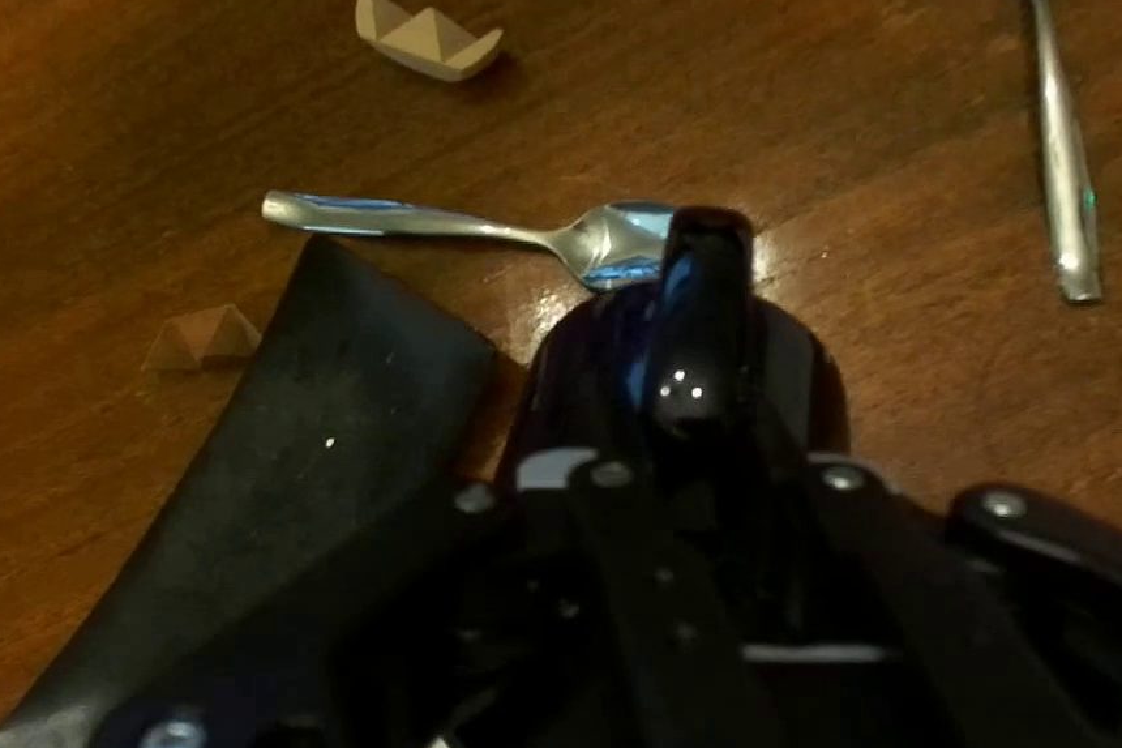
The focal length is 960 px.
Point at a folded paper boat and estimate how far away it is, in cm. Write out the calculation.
Location: (429, 35)
Endpoints: (413, 70), (433, 8)
Apparent size = sqrt((433 - 413)^2 + (70 - 8)^2) = 65 px
Actual size ≈ 2.8 cm
Distance from the camera = focal length * actual size / apparent size = 960 * 2.8 / 65 = 41.4 cm
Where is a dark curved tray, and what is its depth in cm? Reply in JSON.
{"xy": [302, 422], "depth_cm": 39.3}
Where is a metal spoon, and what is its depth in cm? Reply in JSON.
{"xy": [432, 221], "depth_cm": 41.3}
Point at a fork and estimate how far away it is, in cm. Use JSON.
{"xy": [1054, 110], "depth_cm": 34.9}
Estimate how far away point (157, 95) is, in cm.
48.0
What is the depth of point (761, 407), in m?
0.149
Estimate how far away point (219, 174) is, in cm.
46.1
